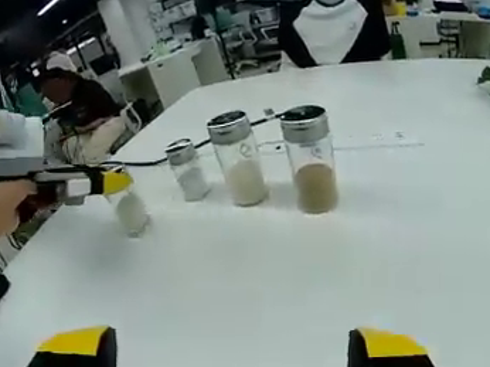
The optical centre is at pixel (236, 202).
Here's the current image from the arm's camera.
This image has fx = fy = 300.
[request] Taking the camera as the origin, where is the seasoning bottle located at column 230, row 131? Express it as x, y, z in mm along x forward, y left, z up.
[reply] [355, 2, 80]
